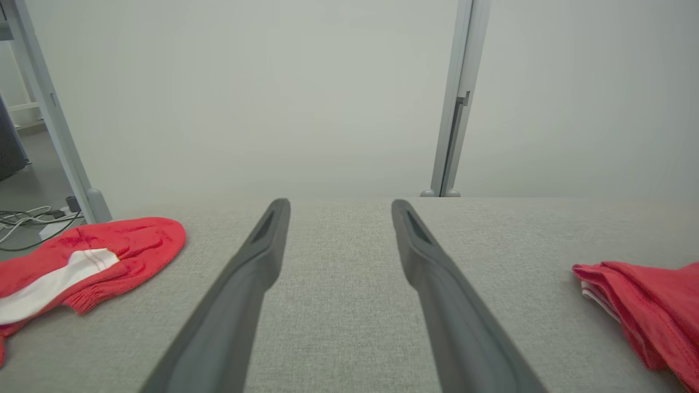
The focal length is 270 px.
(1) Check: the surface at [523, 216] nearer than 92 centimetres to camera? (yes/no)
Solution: Yes
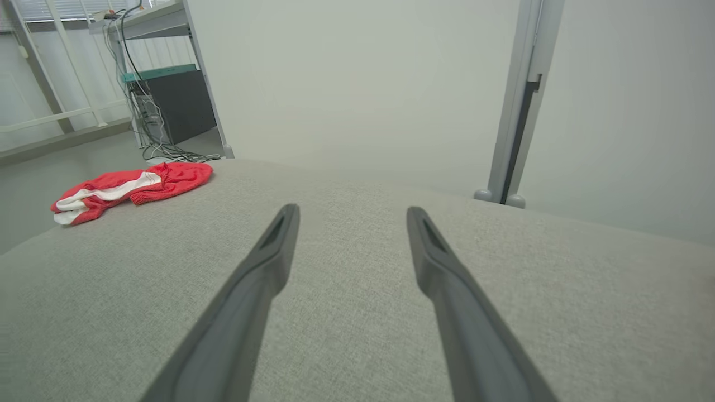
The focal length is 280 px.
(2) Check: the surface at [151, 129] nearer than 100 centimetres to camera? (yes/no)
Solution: No
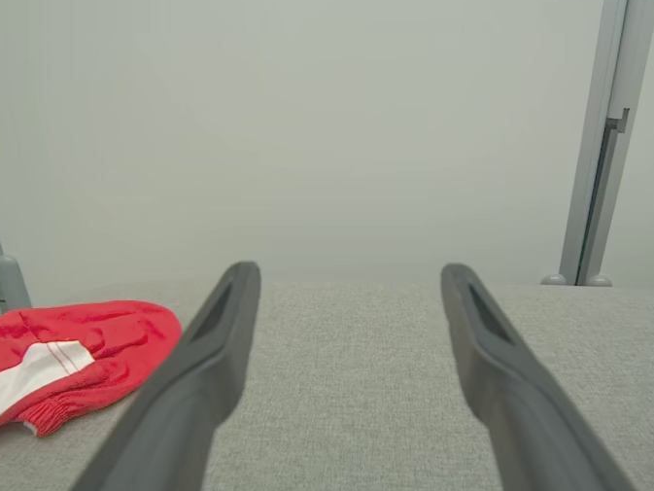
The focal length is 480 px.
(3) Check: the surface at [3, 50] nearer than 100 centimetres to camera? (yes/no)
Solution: Yes
